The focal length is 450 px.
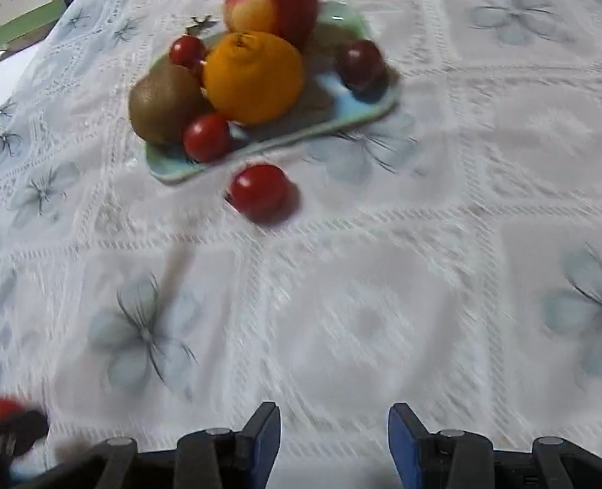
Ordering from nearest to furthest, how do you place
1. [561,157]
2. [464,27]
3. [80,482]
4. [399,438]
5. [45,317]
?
1. [80,482]
2. [399,438]
3. [561,157]
4. [45,317]
5. [464,27]

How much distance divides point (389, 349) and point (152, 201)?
19.5 cm

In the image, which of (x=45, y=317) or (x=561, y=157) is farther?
(x=45, y=317)

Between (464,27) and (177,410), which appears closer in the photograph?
(177,410)

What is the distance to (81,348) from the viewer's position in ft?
0.824

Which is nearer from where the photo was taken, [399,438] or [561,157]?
[399,438]

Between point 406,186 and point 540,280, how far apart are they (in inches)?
3.81

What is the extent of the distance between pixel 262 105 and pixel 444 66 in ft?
0.448

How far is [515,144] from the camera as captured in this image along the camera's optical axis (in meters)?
0.260

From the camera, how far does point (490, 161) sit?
0.258 meters

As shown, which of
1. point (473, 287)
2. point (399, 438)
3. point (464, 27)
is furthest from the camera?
point (464, 27)

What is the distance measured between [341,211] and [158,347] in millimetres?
138

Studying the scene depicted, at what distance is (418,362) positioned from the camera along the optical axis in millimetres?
214

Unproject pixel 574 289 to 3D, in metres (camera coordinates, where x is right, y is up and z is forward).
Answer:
(0.147, -0.021, 0.209)

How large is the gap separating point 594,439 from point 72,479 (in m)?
0.224

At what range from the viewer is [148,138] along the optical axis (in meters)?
0.317

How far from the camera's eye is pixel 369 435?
20.4 cm

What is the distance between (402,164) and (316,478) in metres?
0.190

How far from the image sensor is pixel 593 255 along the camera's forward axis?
0.215 m

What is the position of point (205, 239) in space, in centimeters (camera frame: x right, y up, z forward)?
(-6.2, 0.4, 28.7)

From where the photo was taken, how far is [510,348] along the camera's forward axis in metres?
0.205

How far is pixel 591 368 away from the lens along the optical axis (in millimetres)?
189

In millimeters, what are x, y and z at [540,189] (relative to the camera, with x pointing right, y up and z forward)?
(142, 37, 241)
